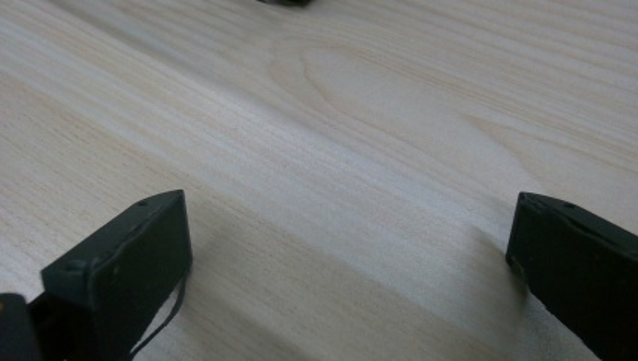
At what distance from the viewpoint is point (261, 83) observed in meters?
0.128

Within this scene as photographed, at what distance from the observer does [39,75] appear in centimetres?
13.0

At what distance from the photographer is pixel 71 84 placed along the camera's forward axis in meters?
0.128

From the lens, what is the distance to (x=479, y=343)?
0.088 metres

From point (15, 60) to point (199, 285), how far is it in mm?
126

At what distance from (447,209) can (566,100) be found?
0.231 feet

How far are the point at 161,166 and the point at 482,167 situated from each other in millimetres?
110

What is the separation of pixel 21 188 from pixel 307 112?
100 mm

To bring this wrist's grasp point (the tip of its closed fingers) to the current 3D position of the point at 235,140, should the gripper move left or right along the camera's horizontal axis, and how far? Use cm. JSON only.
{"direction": "left", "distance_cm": 3.8}

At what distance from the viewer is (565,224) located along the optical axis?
6.8cm

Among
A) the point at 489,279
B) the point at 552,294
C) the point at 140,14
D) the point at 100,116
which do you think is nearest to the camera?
the point at 552,294

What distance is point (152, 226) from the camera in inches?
2.60

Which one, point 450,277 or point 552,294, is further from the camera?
point 450,277

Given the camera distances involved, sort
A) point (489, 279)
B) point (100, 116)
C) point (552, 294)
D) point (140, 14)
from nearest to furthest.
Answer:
1. point (552, 294)
2. point (489, 279)
3. point (100, 116)
4. point (140, 14)

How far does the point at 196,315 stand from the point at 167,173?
0.048 metres

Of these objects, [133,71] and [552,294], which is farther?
[133,71]

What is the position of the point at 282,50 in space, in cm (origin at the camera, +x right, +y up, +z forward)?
(-1.5, 5.5, 13.6)

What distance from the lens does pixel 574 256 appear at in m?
0.066

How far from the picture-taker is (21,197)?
10.6 centimetres

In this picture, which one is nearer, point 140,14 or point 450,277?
point 450,277

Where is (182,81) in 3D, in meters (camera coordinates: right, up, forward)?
(-0.053, 0.039, 0.129)

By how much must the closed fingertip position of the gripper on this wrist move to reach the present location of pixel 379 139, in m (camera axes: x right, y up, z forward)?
(0.013, 0.023, 0.004)

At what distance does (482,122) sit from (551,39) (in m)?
0.059

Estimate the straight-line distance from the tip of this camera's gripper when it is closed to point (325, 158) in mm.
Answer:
17

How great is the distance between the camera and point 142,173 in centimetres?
11.0

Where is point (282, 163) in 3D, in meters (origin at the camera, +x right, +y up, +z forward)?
(-0.012, 0.006, 0.112)

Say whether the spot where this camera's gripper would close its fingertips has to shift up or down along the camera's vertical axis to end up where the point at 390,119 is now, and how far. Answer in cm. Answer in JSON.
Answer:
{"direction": "up", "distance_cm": 3.1}
